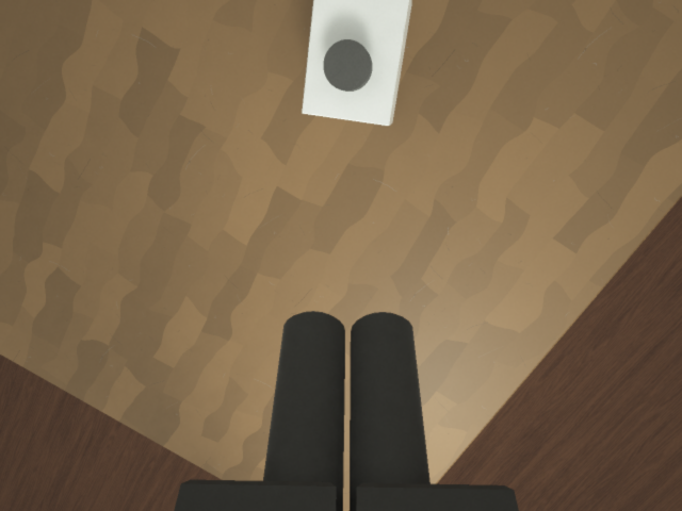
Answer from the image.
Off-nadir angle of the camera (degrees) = 19
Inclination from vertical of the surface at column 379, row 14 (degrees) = 90
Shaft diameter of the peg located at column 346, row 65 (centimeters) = 2.3
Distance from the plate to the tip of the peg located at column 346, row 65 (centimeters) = 1.1
